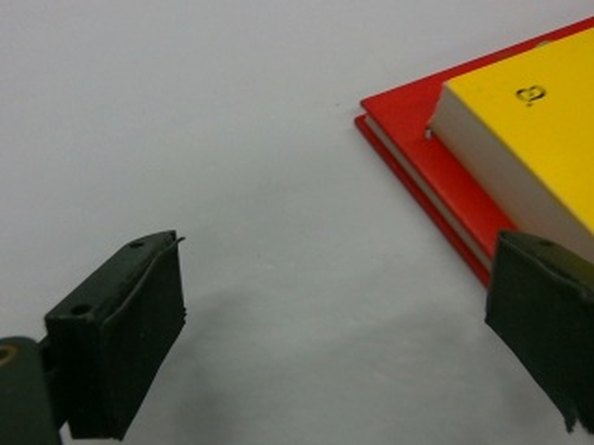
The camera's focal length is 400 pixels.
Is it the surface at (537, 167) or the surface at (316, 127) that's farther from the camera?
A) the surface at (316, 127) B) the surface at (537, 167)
A)
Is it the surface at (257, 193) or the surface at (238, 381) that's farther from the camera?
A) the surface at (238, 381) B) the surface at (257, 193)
B)
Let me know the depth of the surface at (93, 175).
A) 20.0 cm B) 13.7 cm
B)
